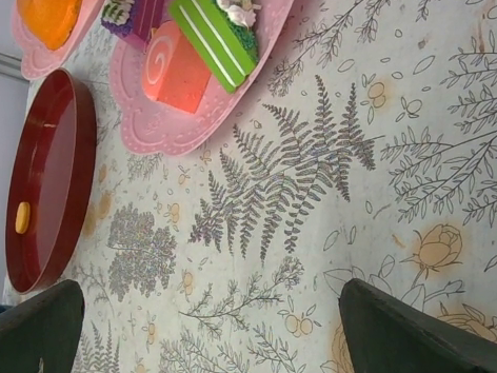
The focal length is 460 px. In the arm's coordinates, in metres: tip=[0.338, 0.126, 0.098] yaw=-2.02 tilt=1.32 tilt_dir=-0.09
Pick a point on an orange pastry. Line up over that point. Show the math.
Orange pastry: at (50, 7)
Where the gripper would land: (381, 306)
Error right in the picture ≈ -0.132 m
Error up in the picture ≈ 0.192 m
Picture right, in the arm's axes = (cos(yaw), sin(yaw)) = (cos(-2.02), sin(-2.02)) = (-0.434, -0.901)
Picture up, in the arm's axes = (-sin(yaw), cos(yaw)) = (0.901, -0.434)
Move = error right × picture right + error up × picture up = -0.132 × (-0.434, -0.901) + 0.192 × (0.901, -0.434) = (0.230, 0.036) m
Target = tip + move = (0.338, 0.126) + (0.230, 0.036) = (0.568, 0.162) m
Distance to move = √(0.230² + 0.036²) = 0.233 m
Lined up already (within 0.02 m)? 0.233 ≥ 0.02, so no
